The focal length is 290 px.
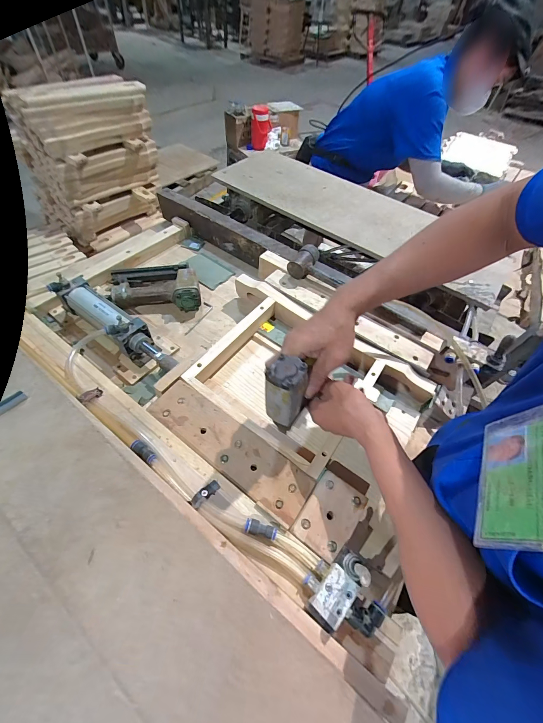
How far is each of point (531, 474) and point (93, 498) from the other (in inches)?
15.52

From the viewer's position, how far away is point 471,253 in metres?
0.358

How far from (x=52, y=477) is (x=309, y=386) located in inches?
12.58

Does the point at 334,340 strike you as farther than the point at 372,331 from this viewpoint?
No

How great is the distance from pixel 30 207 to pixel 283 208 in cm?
227.1

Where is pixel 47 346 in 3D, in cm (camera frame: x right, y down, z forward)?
(-39.7, -2.6, 50.5)

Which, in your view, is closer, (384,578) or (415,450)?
(384,578)

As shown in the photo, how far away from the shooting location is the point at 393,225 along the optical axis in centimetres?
74.8

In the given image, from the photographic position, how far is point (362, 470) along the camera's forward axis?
494 mm

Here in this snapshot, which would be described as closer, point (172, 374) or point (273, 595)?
point (273, 595)

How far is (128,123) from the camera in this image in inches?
49.03

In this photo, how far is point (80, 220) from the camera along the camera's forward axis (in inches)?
54.21

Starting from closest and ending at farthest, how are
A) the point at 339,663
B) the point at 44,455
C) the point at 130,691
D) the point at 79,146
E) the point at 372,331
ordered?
the point at 130,691
the point at 339,663
the point at 44,455
the point at 372,331
the point at 79,146

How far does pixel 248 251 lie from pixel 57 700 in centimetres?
79.6

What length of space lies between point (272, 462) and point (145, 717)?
0.266 m

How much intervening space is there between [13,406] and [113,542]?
0.223 meters

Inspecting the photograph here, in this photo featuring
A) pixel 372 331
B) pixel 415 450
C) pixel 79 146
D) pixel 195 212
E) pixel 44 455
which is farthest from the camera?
pixel 79 146

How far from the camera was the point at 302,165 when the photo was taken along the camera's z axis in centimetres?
90.2

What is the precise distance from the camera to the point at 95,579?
0.273 metres

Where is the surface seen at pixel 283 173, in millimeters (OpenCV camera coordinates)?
(38, -582, 880)

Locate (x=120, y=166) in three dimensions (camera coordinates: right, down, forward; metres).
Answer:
(-0.697, -0.902, 1.319)

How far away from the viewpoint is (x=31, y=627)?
0.251 meters

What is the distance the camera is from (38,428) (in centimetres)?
35.0
